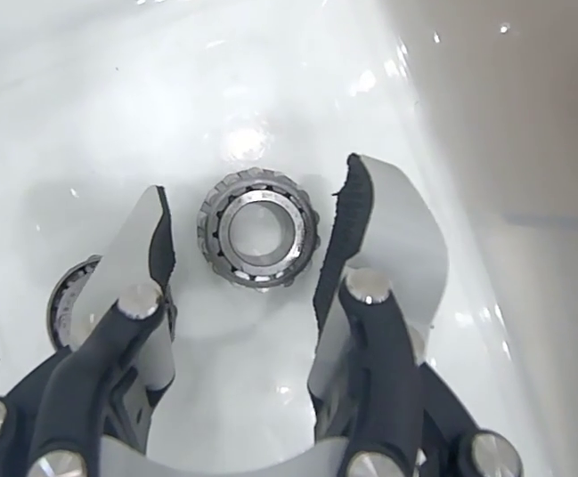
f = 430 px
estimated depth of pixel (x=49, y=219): 5.1 in
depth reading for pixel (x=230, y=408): 5.8 in
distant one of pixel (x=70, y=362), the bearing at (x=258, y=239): the bearing at (x=258, y=239)
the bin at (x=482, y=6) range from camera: 4.1 in
